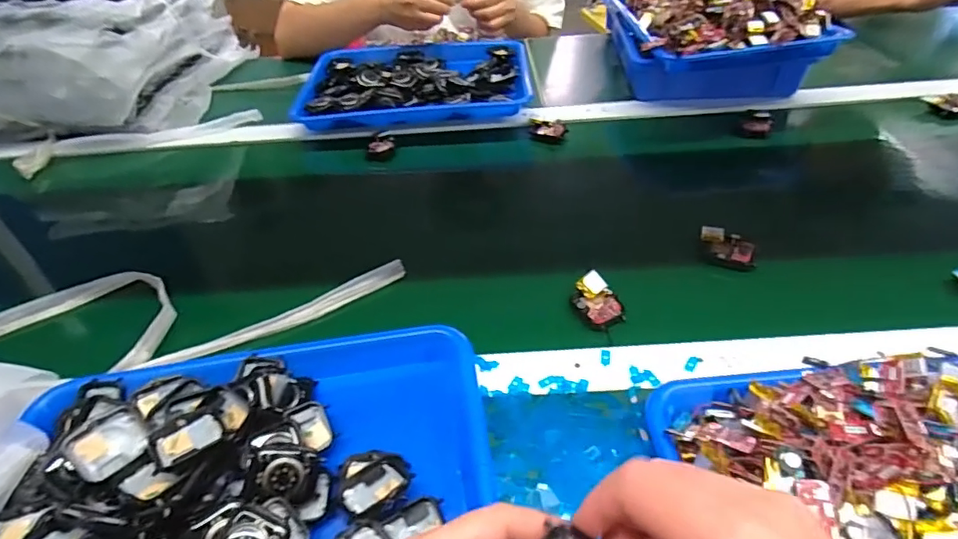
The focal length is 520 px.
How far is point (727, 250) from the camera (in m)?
0.506
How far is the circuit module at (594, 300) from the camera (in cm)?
46.7
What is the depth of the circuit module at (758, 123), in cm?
68.5
